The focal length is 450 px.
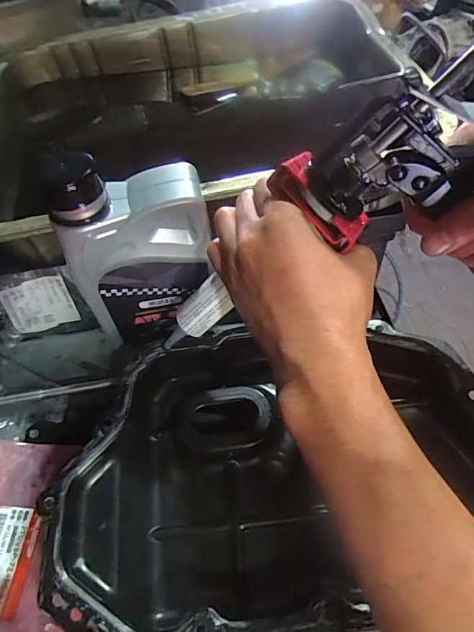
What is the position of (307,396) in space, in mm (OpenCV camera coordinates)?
(38, 43, 240)

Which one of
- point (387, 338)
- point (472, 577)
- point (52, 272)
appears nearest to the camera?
point (472, 577)

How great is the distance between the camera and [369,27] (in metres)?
0.533

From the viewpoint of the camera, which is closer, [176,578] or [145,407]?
[176,578]

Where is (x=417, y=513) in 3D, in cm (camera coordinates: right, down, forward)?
(8.1, 8.9, 20.2)

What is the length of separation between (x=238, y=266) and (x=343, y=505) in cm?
14.6

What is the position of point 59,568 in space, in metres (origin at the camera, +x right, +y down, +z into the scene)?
(-0.127, 0.181, 0.322)

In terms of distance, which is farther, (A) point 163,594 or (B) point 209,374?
(B) point 209,374

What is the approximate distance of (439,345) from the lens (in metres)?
0.386

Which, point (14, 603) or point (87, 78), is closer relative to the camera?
point (14, 603)

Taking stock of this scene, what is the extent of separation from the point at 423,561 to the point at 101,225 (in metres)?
0.275

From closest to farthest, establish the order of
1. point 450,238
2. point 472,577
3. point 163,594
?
point 472,577
point 450,238
point 163,594

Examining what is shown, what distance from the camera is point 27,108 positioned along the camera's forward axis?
2.132ft

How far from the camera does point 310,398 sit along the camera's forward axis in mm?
238

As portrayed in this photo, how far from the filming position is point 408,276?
1.443 meters

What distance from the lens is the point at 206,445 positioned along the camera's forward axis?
0.382 meters

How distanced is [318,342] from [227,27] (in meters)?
0.571

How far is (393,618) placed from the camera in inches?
7.81

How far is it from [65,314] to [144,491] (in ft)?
0.713

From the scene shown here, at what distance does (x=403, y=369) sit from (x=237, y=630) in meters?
0.254

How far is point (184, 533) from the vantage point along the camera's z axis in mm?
367

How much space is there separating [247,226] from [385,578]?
0.199 metres

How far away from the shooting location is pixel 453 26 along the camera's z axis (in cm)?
173.9
